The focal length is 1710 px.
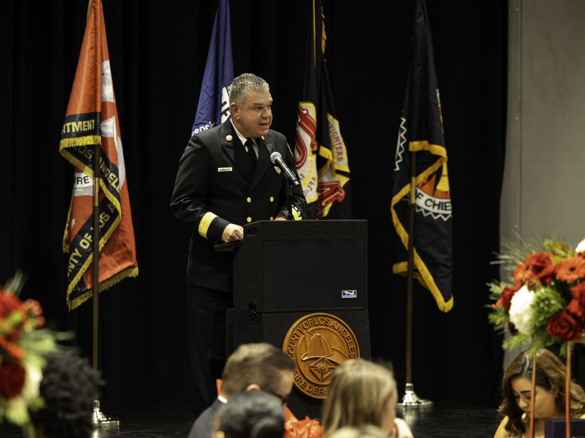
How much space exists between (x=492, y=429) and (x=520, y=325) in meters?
5.55

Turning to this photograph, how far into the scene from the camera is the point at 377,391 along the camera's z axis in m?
4.00

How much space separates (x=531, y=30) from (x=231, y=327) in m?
6.07

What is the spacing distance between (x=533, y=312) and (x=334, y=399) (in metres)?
0.78

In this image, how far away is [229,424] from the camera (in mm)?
3673

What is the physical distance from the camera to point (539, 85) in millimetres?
12566

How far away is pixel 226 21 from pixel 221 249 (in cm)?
403

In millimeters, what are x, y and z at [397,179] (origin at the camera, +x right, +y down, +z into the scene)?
(720, -273, 11755)

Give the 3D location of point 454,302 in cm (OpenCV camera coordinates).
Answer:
(125, 65, 1320)

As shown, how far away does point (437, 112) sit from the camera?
11.6 meters

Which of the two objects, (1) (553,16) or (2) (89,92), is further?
(1) (553,16)

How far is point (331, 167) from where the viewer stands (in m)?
11.6

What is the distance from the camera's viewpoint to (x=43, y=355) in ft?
12.6

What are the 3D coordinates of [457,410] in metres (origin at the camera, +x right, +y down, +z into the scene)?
(1.14, 1.32, 11.76)

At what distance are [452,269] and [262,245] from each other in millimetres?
5570

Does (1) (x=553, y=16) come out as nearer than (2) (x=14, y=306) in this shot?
No

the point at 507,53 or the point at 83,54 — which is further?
the point at 507,53

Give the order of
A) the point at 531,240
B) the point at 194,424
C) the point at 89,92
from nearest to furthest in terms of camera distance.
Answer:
the point at 194,424, the point at 89,92, the point at 531,240

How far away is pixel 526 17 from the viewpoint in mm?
12526

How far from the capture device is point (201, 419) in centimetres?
472

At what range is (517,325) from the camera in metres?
4.70

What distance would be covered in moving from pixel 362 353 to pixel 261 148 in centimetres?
135

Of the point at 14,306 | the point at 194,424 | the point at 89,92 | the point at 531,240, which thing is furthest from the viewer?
the point at 531,240
